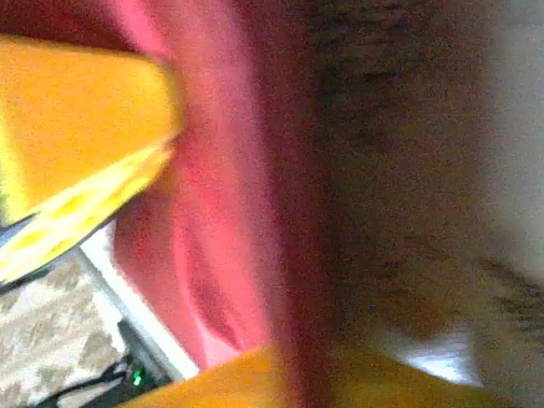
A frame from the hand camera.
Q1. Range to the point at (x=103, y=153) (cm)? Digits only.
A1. 8.2

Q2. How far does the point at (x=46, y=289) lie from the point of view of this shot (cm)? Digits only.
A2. 65.2

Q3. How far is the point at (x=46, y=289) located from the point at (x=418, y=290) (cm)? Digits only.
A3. 66.9

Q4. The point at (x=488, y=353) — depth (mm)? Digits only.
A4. 62

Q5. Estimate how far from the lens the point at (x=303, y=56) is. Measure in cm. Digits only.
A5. 6.7

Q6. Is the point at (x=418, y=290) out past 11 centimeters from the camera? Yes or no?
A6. No.

